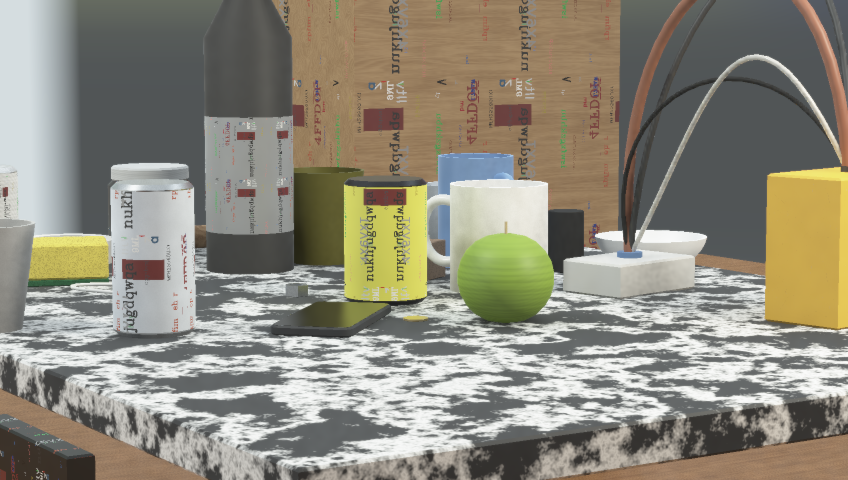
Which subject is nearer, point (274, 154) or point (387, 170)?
point (274, 154)

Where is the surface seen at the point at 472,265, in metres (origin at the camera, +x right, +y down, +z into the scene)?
(0.040, 0.021, 1.624)

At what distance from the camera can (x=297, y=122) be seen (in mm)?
4270

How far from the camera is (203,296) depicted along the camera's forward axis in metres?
1.807

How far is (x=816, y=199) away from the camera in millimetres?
1609

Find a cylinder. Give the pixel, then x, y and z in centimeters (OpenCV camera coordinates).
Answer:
(565, 236), at (14.0, -0.3, 196.5)

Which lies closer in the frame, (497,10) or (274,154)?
(274,154)

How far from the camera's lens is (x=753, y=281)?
190.5 cm

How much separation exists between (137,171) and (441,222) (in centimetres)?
32.3

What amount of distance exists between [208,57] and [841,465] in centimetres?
278.4

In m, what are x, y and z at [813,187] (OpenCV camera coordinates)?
(0.316, -0.043, 1.610)

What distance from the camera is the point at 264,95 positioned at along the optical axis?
6.377ft

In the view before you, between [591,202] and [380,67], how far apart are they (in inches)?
24.78

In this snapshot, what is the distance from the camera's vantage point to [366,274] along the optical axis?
174.2cm

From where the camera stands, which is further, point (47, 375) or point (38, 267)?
point (38, 267)

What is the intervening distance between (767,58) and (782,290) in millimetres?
197

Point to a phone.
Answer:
[331,319]

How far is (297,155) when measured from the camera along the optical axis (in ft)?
14.039

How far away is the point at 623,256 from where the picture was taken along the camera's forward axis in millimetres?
1831
